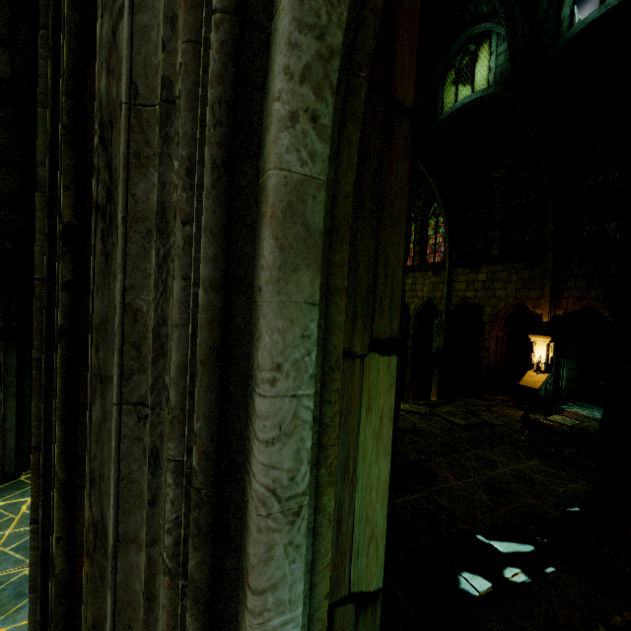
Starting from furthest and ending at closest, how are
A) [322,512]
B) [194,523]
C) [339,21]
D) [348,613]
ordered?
[348,613], [322,512], [194,523], [339,21]

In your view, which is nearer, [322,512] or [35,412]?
[322,512]

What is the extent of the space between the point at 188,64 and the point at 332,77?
0.41 meters

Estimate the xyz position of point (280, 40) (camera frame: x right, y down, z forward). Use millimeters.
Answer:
(-78, -610, 701)

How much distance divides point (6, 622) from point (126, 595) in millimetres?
4627

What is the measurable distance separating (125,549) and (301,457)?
41.1 inches

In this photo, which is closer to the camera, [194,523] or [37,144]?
[194,523]

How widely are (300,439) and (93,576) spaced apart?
1213mm

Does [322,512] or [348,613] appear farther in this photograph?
[348,613]

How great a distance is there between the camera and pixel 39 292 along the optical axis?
2.12 meters

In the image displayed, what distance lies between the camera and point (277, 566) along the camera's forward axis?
2.60 ft

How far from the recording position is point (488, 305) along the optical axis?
17.3m

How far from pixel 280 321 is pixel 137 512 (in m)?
1.12

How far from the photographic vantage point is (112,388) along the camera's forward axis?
1240 mm

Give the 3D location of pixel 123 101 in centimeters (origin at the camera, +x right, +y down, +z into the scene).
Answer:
(-71, -80, 117)

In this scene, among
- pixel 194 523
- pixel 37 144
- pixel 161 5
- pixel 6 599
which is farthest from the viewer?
pixel 6 599

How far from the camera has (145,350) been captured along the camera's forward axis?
124 centimetres

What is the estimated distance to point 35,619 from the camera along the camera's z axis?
2217mm

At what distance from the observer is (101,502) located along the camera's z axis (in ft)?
4.13

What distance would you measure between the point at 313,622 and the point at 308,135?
1.39 metres

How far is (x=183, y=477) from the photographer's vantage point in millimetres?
938

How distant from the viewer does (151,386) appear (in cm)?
121

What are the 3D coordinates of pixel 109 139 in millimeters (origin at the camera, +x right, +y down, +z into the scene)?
(-781, -668, 1198)
